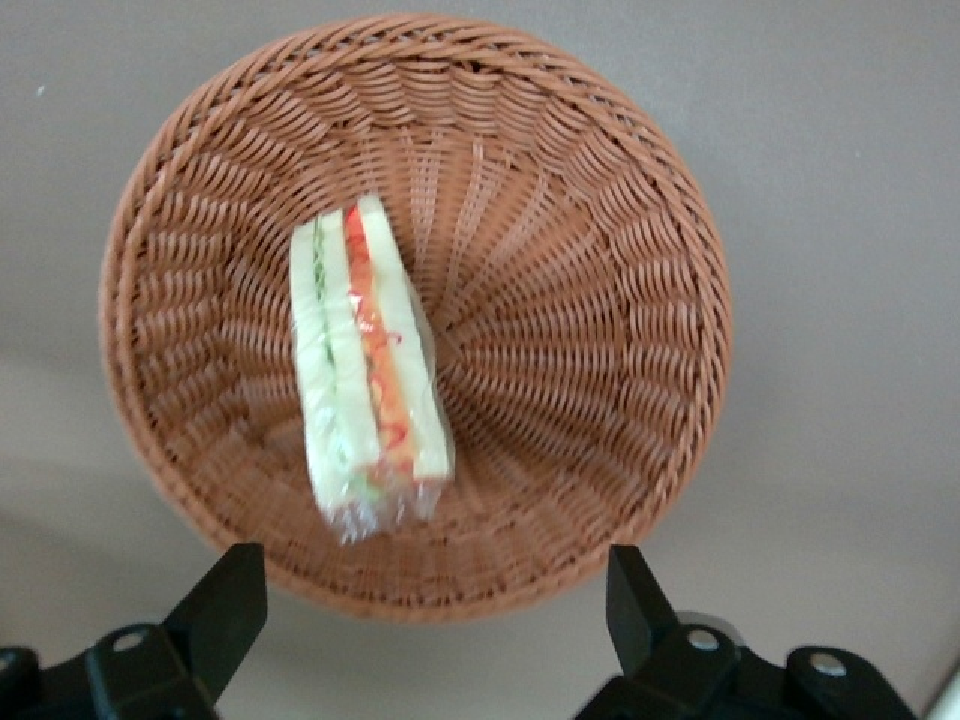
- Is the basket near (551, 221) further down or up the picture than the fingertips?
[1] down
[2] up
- 2
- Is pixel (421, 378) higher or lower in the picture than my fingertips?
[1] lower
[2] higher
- 2
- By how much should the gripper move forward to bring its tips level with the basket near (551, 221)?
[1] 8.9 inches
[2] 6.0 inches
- 2
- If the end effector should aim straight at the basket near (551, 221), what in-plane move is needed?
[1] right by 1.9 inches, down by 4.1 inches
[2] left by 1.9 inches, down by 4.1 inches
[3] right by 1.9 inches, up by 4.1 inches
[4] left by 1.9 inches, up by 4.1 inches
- 3
